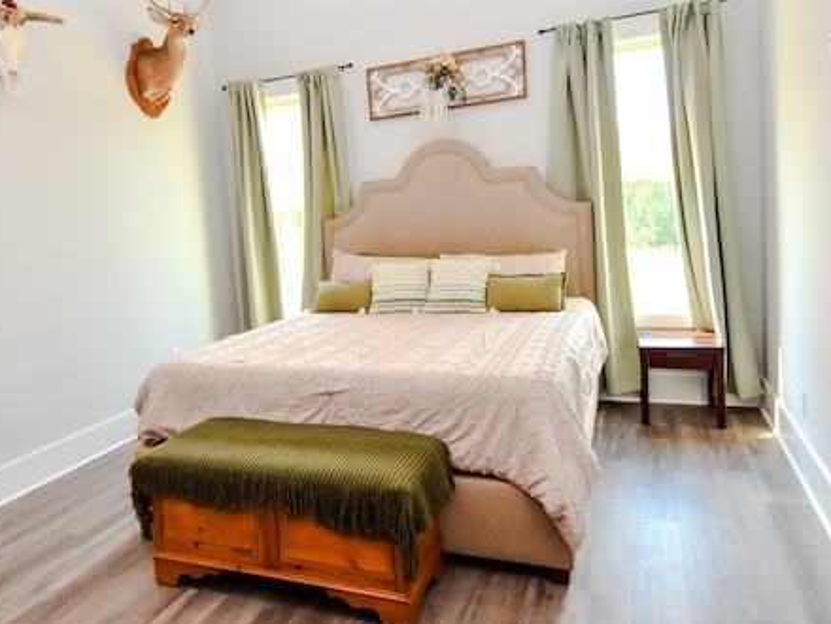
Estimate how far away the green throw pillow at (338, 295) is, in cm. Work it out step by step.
Edges: (315, 297), (372, 297)
True size ≈ 35.5 cm
Size in the image = 372 - 315 = 57 px
Focal length ≈ 650 px
Depth = focal length * true size / size in the image = 650 * 35.5 / 57 = 404.8 cm
